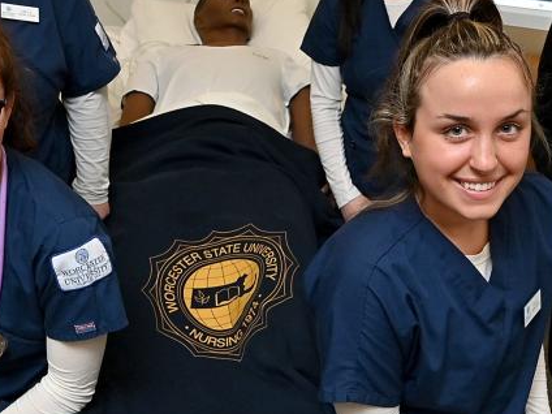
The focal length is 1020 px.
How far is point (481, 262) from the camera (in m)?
1.33
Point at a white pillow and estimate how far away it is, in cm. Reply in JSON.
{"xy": [180, 26], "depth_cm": 280.0}
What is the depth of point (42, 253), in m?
1.36
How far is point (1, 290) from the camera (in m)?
1.39
